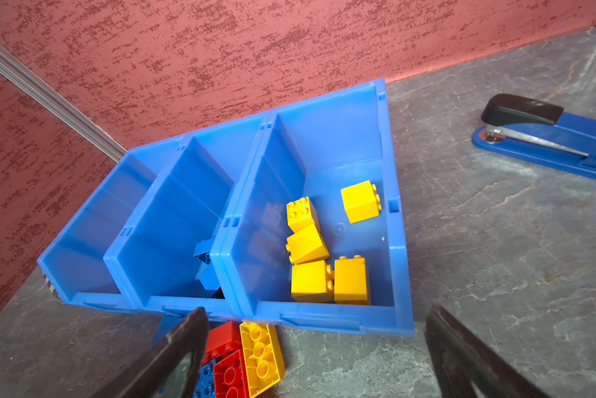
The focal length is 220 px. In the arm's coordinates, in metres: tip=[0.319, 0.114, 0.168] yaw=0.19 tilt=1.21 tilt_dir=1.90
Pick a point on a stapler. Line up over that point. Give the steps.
Stapler: at (557, 137)
Spot straight below the gripper: (376, 368)
Gap right in the image ≈ 0.223 m
Gap up in the image ≈ 0.172 m
Image right, in the arm's axes = (cos(yaw), sin(yaw)) = (cos(0.19), sin(0.19)) = (0.982, 0.189)
Image up, in the arm's axes = (-sin(yaw), cos(yaw)) = (-0.189, 0.982)
Move = gap right × image right + gap up × image up = 0.223 × (0.982, 0.189) + 0.172 × (-0.189, 0.982) = (0.186, 0.211) m
Target = tip + move = (0.319, 0.114) + (0.186, 0.211) = (0.505, 0.325) m
Length of the move = √(0.186² + 0.211²) = 0.281 m
Lined up before moving (within 0.02 m)? 0.281 ≥ 0.02, so no
